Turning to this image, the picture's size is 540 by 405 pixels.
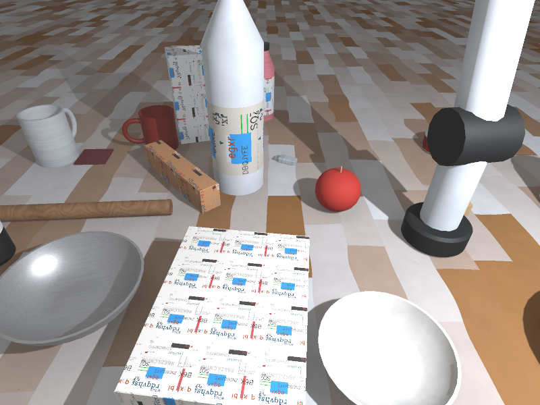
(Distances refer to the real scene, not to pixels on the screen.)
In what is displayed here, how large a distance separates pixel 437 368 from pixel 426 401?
1.48 inches

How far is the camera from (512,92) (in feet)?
3.371

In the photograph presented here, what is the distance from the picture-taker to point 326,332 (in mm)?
357

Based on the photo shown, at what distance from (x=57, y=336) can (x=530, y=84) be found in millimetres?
1378

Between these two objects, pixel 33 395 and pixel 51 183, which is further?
pixel 51 183

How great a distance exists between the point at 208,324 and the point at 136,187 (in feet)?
1.175

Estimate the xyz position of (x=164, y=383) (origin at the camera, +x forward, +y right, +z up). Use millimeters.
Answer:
(281, -86, -148)

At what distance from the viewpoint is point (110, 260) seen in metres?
0.443

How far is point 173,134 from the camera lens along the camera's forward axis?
0.693m

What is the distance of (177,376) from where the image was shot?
28.6 centimetres

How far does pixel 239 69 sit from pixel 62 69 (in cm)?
97.6

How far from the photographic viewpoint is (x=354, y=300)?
0.386 metres

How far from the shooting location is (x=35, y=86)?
3.308 feet

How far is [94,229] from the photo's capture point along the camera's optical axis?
513 millimetres

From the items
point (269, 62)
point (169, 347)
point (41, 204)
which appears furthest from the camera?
point (269, 62)

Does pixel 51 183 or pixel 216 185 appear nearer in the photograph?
pixel 216 185

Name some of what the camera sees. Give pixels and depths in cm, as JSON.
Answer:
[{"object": "bowl", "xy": [69, 287], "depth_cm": 42.2}, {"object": "mug", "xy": [154, 126], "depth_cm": 66.2}, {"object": "plug", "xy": [286, 159], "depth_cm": 66.7}, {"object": "tile", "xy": [94, 156], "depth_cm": 67.9}]

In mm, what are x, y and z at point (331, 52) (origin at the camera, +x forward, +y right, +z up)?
(1365, 242, 593)
